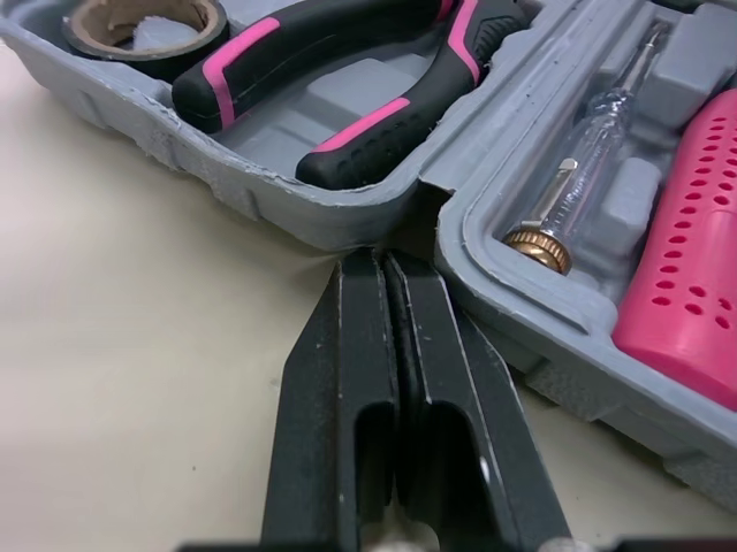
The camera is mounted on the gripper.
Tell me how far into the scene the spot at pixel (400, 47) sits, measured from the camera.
5.4 inches
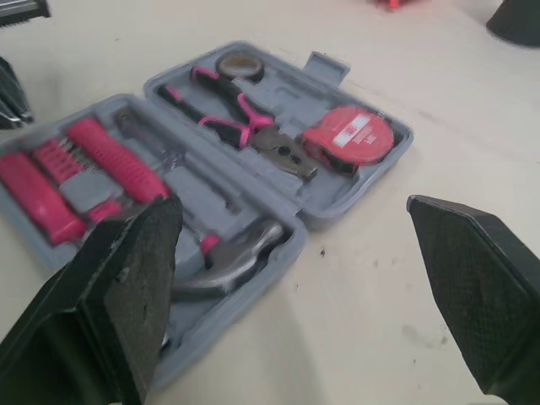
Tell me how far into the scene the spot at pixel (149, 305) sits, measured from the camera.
2.8 inches
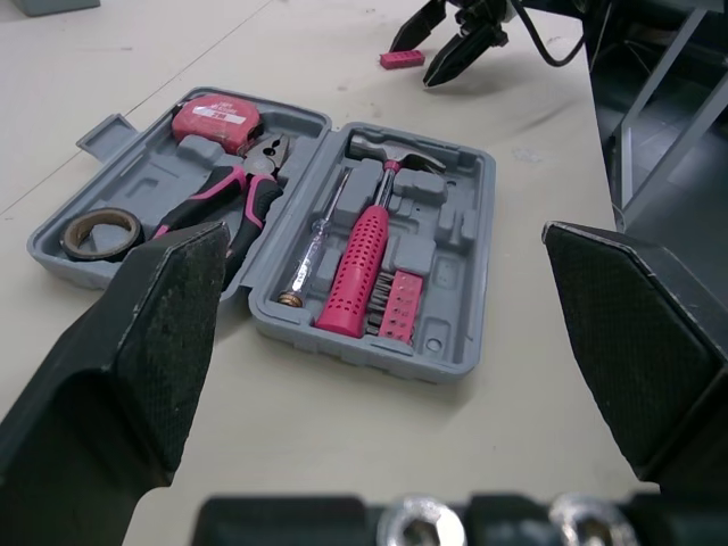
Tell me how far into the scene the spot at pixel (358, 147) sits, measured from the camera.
13.0 inches
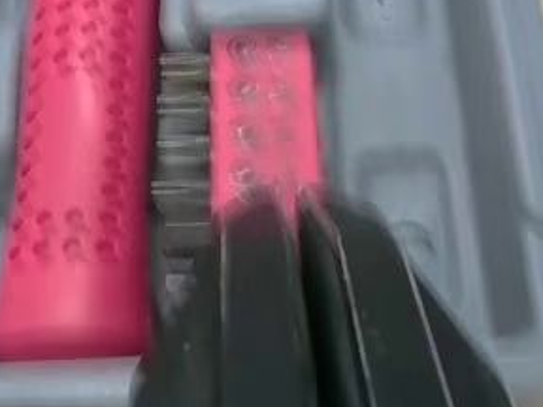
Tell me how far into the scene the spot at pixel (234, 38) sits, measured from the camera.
4.6 inches
